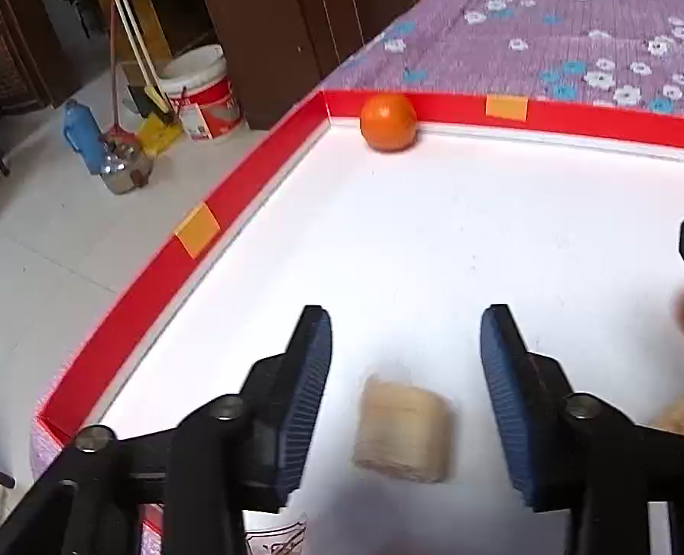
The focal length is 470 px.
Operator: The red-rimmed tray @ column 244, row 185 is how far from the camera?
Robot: About 0.251 m from the camera.
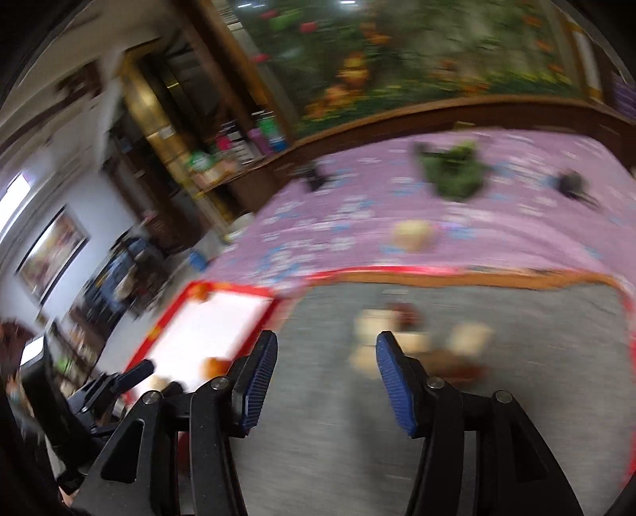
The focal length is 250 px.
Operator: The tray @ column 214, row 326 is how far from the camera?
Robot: About 0.342 m from the camera.
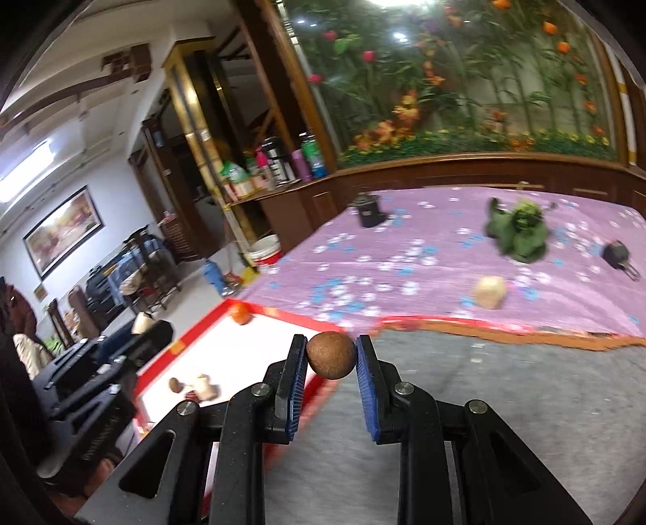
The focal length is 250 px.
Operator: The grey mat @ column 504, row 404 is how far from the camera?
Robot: About 0.153 m from the camera.
